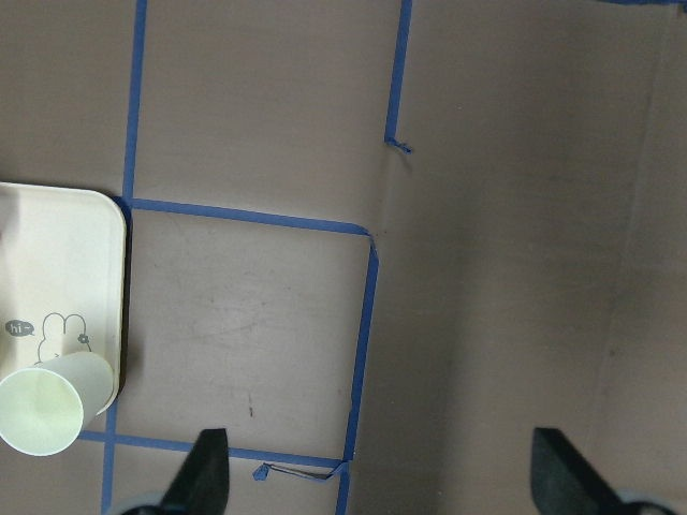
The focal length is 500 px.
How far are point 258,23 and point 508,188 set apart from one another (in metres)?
0.277

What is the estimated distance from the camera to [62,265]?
0.479 m

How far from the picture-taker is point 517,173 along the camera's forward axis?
0.468 metres

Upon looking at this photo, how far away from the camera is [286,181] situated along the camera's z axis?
1.542ft

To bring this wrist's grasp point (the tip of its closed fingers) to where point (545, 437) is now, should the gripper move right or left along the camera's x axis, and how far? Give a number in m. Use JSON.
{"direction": "right", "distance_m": 0.043}

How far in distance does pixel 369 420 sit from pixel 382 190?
0.228m

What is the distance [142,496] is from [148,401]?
102mm

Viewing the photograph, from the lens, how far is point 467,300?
0.483 m

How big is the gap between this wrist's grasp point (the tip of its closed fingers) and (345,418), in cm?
35.2

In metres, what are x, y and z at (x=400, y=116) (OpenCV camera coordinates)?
(0.051, -0.133, 0.462)

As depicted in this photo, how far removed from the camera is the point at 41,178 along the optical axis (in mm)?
470

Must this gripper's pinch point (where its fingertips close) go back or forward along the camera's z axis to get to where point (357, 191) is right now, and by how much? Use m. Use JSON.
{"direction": "forward", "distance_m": 0.310}

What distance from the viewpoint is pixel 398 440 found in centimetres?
50.0

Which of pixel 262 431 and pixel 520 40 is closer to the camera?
pixel 520 40

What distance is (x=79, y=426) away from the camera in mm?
414

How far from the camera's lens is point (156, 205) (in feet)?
1.553

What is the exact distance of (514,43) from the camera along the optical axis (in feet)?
1.492

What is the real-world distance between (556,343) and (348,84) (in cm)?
32.0

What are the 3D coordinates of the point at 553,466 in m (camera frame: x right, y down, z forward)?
(0.054, 0.054, 0.130)

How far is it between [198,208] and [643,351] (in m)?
0.455

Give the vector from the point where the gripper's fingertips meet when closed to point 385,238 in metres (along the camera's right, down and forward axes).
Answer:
(0.026, -0.077, 0.316)

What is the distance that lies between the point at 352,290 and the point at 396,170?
0.400ft

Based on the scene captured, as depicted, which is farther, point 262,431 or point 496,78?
point 262,431

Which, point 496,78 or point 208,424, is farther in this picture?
point 208,424

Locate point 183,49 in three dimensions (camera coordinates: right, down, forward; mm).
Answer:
(-150, -193, 456)
